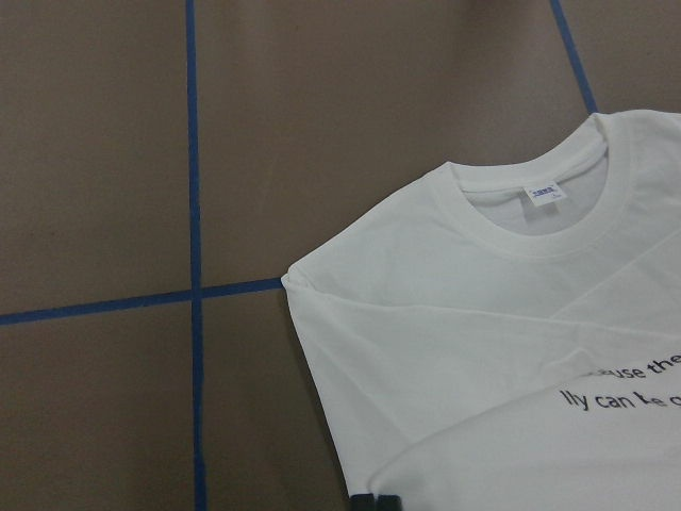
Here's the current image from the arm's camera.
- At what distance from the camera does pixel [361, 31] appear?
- ~53.3 cm
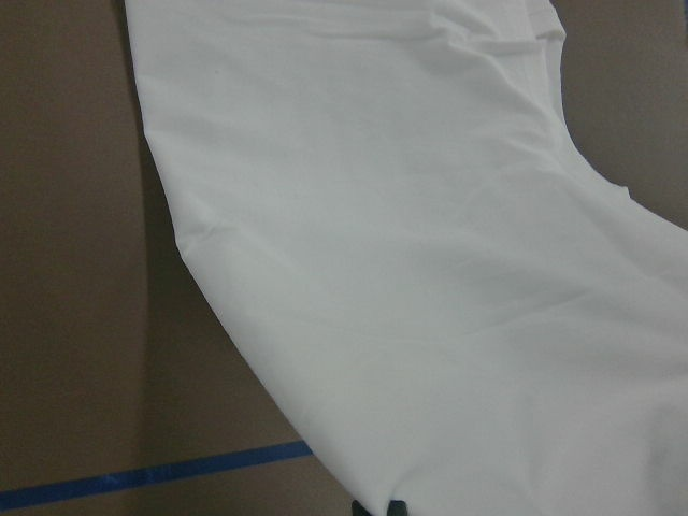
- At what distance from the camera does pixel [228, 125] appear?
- ~29.5 cm
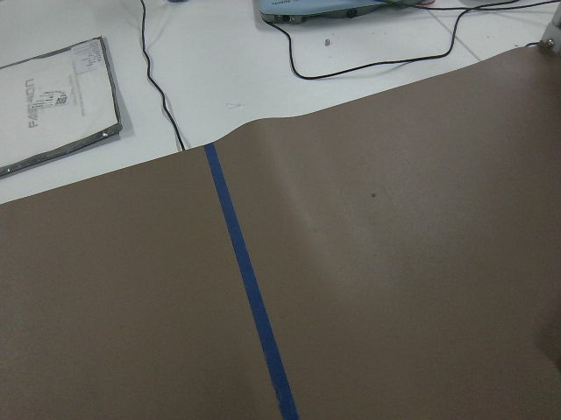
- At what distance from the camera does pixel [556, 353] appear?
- ~25.9 cm
